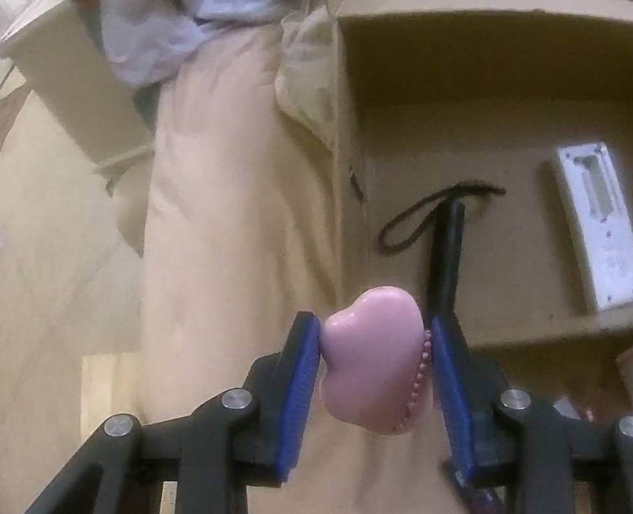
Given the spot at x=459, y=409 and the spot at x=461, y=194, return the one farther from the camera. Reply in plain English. Between the spot at x=459, y=409 and the spot at x=461, y=194, the more distant from the lens is the spot at x=461, y=194.
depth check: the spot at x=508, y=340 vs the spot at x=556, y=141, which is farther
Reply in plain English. Between the spot at x=508, y=340 and the spot at x=556, y=141, the more distant from the lens is the spot at x=556, y=141.
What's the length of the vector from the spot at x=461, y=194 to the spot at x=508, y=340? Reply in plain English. The 3D distance between the spot at x=461, y=194 and the spot at x=508, y=340 comes to 5.5 inches.
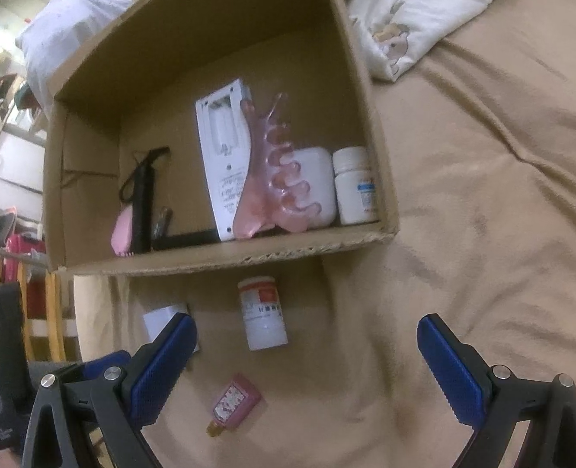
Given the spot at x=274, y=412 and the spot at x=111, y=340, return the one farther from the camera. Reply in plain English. Between the spot at x=274, y=412 and the spot at x=111, y=340, the more distant from the lens is the spot at x=111, y=340.
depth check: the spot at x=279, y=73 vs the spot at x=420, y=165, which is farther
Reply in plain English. Between the spot at x=279, y=73 and the spot at x=420, y=165, the more distant from the lens is the spot at x=279, y=73.
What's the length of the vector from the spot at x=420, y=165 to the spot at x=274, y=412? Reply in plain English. The 3D distance between the spot at x=420, y=165 and the spot at x=274, y=412 comes to 7.9 inches.
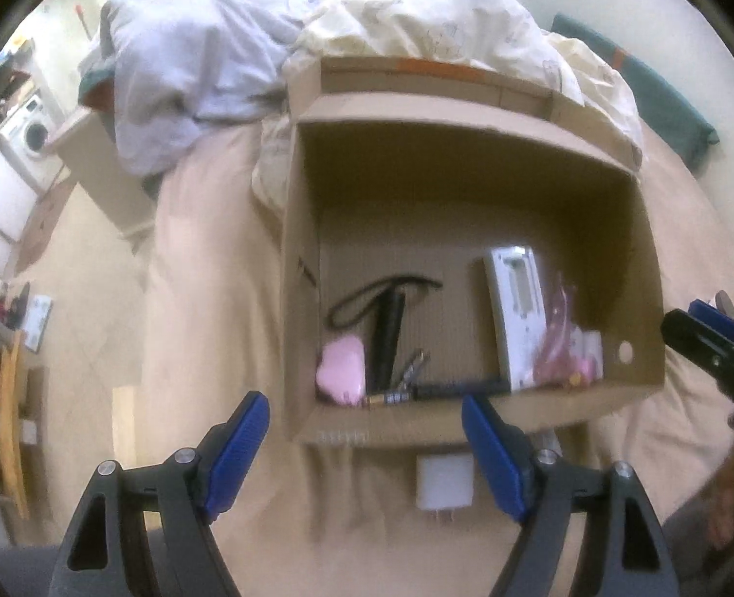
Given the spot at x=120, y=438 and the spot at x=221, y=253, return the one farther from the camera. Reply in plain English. Between the spot at x=120, y=438 and the spot at x=221, y=253, the more distant from the lens is the spot at x=120, y=438.
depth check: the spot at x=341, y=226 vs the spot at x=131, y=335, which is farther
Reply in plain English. Between the spot at x=341, y=226 and the spot at x=131, y=335, the more distant from the lens is the spot at x=131, y=335.
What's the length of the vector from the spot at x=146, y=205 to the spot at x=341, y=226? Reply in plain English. The 3D distance between the spot at x=146, y=205 and the spot at x=341, y=226 comes to 28.8 inches.
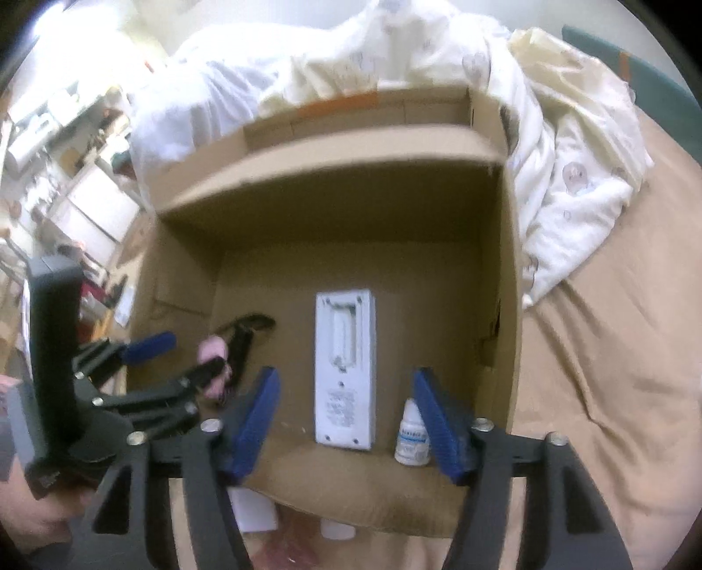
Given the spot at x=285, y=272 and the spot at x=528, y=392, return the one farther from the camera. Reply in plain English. Between the spot at x=285, y=272 and the spot at x=528, y=392, the more distant from the lens is the spot at x=285, y=272.
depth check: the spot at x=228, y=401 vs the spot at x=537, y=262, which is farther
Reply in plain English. Between the spot at x=228, y=401 and the spot at x=537, y=262, the more distant from the lens is the spot at x=228, y=401.
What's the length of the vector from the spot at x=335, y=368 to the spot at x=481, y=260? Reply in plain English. The 3D distance between the spot at x=335, y=368 and the spot at x=481, y=260 comes to 5.5 inches.
